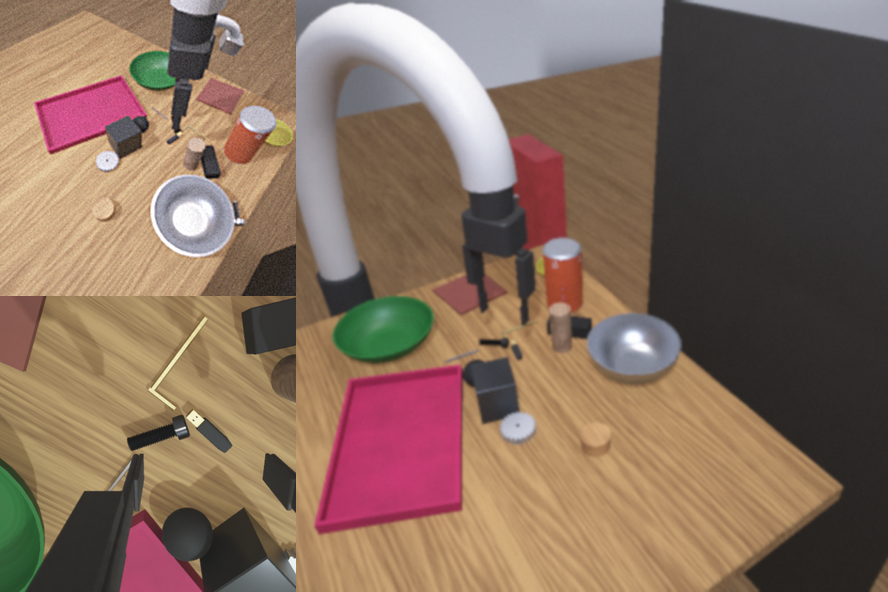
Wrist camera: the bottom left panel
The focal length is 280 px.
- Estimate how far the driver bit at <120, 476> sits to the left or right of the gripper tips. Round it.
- Left by 6 cm.
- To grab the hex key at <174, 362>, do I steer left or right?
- Left.
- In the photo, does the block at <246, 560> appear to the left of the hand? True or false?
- False.
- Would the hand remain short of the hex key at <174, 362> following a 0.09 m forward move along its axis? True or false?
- False.
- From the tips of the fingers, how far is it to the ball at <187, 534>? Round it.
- 8 cm.
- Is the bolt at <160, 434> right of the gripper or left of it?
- Left.
